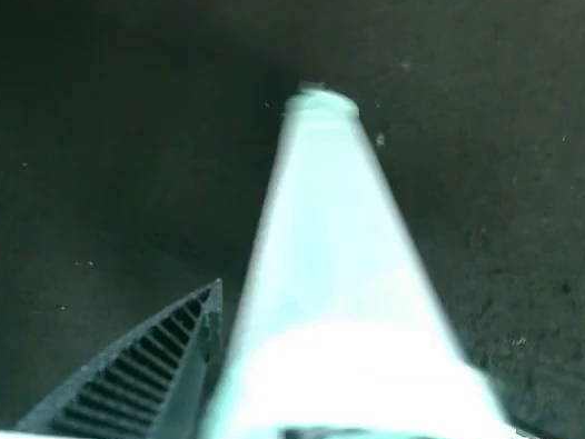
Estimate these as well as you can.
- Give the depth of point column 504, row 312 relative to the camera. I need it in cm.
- 28.5 centimetres.
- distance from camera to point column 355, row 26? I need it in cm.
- 26.9 centimetres.
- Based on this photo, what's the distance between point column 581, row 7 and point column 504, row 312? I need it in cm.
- 17.0 centimetres.
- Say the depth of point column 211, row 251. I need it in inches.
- 10.5 inches.
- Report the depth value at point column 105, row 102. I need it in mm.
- 255 millimetres.
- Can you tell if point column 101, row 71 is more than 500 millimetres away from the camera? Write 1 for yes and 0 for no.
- 0
